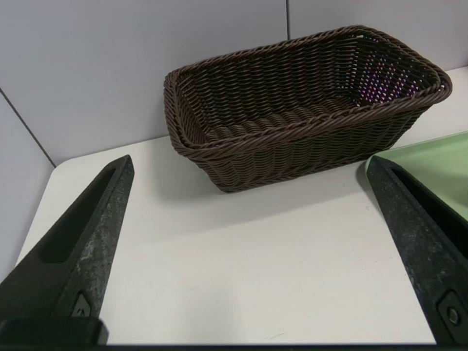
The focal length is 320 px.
Give me the depth of the dark basket. Answer in m. -> 0.484 m
How much does the dark basket measure along its longest side, in m? -> 0.294 m
